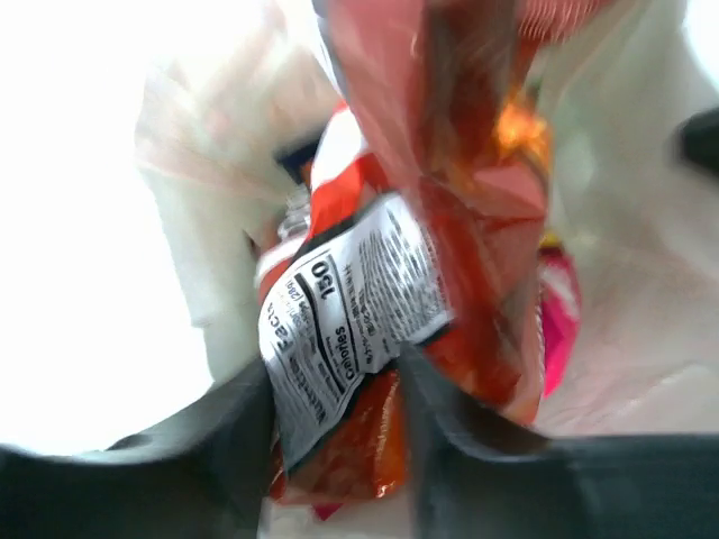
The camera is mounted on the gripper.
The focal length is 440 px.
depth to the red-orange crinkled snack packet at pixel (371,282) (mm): 125
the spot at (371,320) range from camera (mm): 127
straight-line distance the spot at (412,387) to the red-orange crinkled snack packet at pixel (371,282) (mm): 32
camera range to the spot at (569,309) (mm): 189
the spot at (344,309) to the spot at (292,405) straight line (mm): 32
